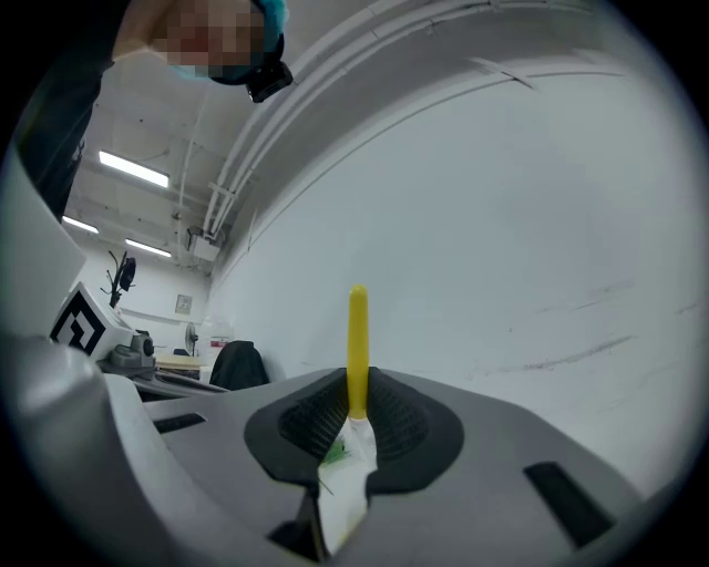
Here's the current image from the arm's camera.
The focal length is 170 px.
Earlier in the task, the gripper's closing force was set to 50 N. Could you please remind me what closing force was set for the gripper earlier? The gripper's closing force was set to 50 N.
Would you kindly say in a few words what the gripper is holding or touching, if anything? A slim yellow stick-like object
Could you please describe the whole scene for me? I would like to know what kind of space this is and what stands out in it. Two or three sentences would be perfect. This is a wide fisheye view of an indoor room with a large, scuffed white wall and exposed pipes along the ceiling. In the foreground, a gripper with dark jaws holds a slim yellow object with a whitish lower part. A box with a black-and-white marker, a fan and a dark bag-like item are visible on the left, and part of a person's arm is at the top left.
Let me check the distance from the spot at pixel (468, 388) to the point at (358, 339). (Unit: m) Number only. 0.387
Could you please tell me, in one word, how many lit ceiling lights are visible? Three
